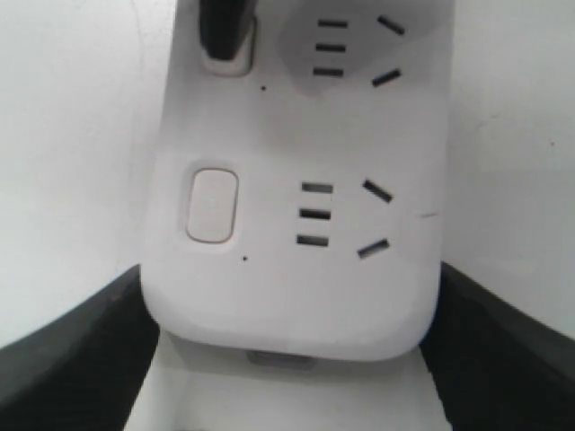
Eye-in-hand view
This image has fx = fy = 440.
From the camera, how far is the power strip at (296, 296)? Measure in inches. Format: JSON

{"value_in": 3.8}

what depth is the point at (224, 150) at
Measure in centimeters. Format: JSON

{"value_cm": 10.5}

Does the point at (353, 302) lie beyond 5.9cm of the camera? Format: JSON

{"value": true}

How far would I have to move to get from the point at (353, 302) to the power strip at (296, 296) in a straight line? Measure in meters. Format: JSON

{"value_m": 0.012}

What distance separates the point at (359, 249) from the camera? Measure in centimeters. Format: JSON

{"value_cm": 9.8}

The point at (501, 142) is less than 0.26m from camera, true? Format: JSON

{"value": true}

